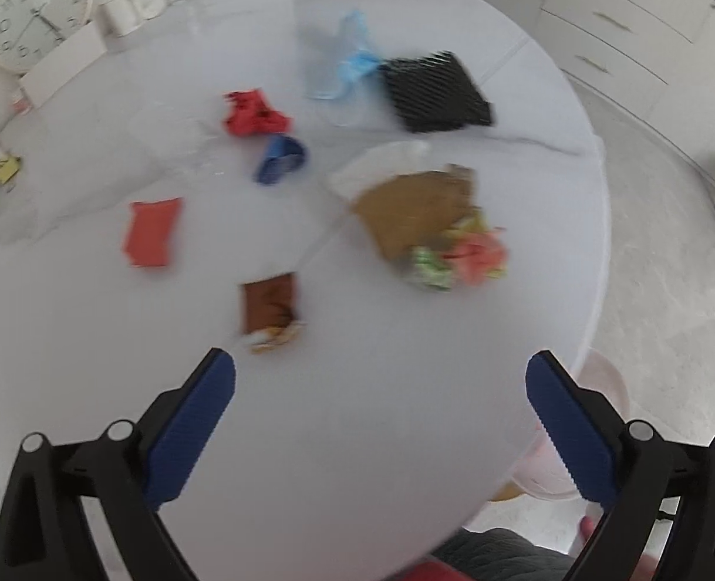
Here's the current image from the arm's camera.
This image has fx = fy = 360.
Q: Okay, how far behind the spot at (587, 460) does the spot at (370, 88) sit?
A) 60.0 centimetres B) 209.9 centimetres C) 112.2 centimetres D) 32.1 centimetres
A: D
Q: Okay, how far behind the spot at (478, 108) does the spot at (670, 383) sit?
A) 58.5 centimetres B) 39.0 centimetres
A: A
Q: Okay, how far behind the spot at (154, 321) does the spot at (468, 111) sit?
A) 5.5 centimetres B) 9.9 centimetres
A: A
